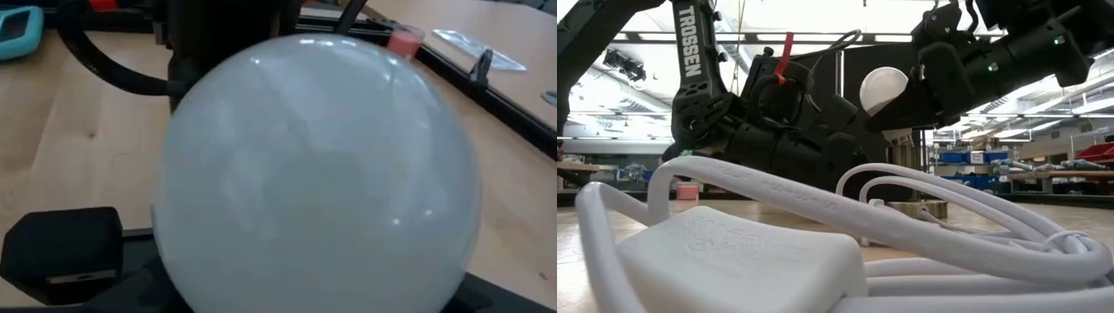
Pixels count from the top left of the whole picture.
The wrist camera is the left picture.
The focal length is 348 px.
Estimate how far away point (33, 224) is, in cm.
13.5
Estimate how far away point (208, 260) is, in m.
0.061
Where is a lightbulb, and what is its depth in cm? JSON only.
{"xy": [318, 197], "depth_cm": 5.6}
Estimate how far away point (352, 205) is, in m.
0.056
